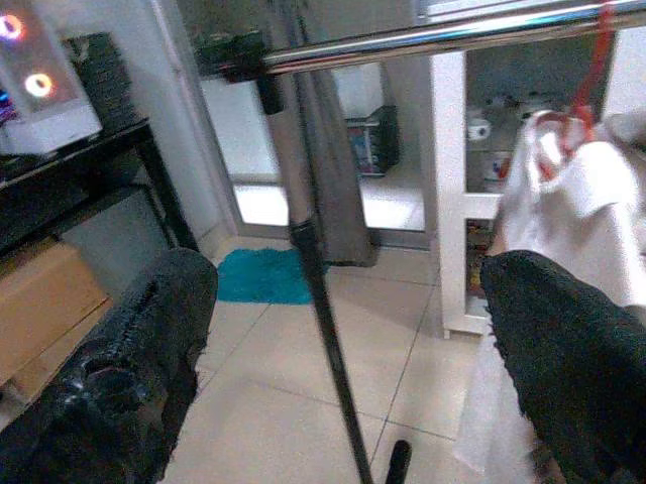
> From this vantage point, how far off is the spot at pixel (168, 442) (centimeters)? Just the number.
7.3
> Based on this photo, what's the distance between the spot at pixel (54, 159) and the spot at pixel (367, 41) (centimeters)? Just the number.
114.8
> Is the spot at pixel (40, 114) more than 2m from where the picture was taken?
No
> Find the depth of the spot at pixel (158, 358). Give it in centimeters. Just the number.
6.9
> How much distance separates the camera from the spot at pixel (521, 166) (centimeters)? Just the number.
41.3
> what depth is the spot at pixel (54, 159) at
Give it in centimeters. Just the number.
113.4
